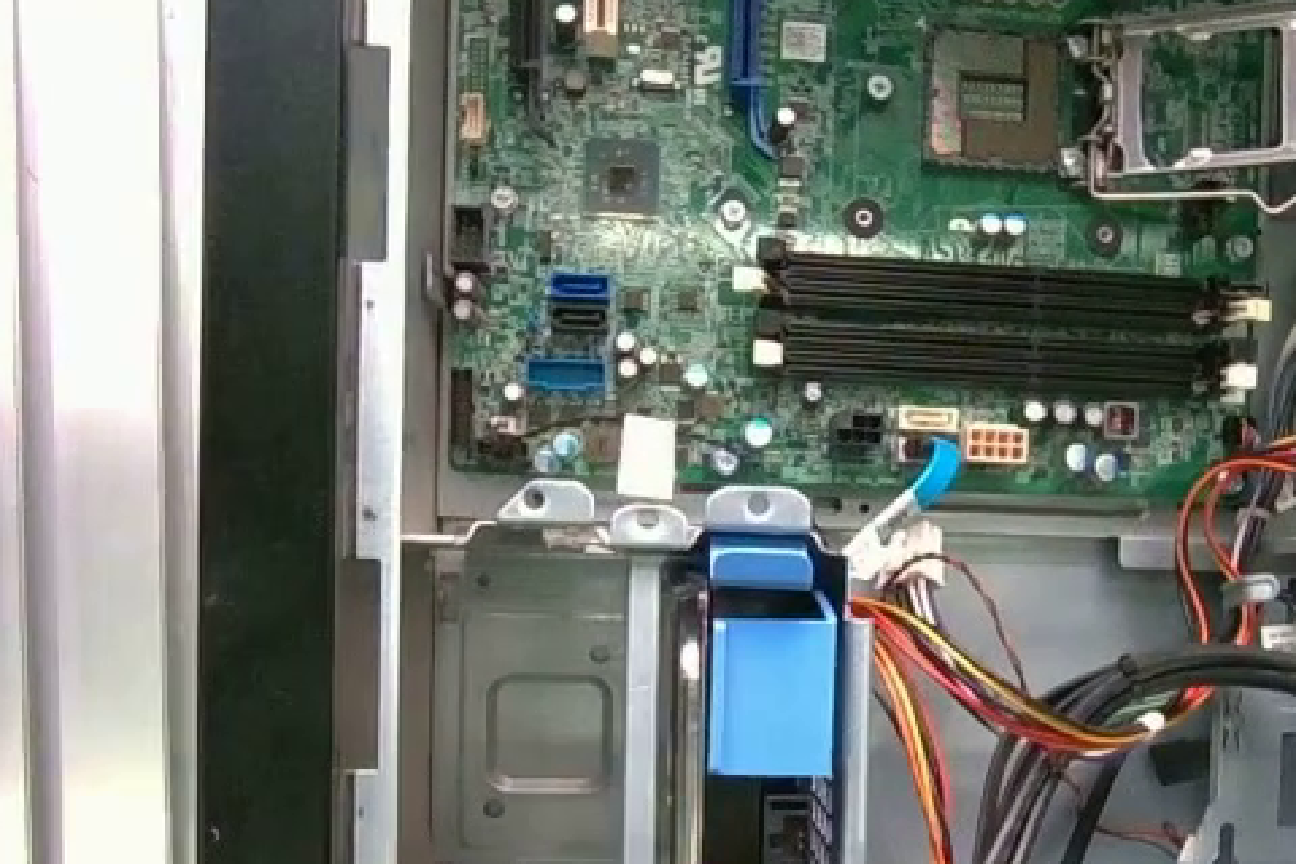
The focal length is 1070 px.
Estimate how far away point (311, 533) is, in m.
0.153
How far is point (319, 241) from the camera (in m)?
0.152
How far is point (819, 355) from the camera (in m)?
0.312
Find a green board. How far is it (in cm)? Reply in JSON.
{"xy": [835, 33], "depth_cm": 31.6}
